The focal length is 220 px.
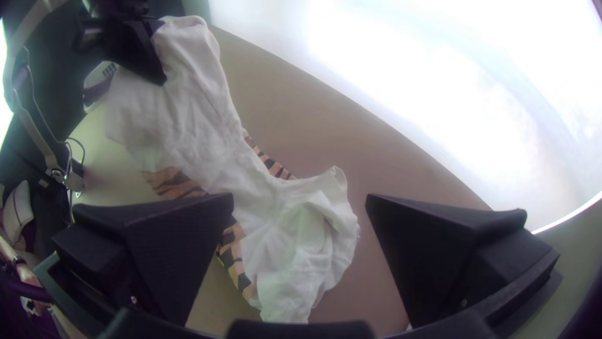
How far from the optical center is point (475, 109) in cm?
43.9

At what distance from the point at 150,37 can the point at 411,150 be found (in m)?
0.477

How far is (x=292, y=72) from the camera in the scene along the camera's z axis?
1.713 feet

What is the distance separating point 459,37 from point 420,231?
533mm

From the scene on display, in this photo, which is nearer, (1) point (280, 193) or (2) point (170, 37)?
(2) point (170, 37)

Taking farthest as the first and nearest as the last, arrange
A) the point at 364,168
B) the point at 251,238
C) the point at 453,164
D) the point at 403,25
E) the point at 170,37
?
the point at 453,164 → the point at 403,25 → the point at 364,168 → the point at 251,238 → the point at 170,37

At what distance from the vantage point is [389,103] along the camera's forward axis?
2.194 feet

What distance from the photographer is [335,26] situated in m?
0.618

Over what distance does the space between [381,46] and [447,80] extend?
0.704ft

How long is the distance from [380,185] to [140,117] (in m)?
0.383

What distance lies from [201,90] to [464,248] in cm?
22.5

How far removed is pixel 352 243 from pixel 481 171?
557mm

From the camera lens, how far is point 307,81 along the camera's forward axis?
50.7 cm

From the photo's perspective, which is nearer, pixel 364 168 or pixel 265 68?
pixel 364 168

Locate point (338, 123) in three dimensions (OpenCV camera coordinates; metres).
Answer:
(0.077, -0.043, 0.443)

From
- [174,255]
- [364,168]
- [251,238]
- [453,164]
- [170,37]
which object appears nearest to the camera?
[174,255]

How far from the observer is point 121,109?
0.527 feet

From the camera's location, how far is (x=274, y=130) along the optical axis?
0.433 metres

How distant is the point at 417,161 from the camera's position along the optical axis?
39.8cm

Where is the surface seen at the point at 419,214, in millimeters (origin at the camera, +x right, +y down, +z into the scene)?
(40, 24, 62)

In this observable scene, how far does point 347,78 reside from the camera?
2.420ft

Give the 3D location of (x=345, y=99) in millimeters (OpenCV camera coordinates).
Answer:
(99, -101, 477)

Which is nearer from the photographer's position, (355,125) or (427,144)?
(355,125)
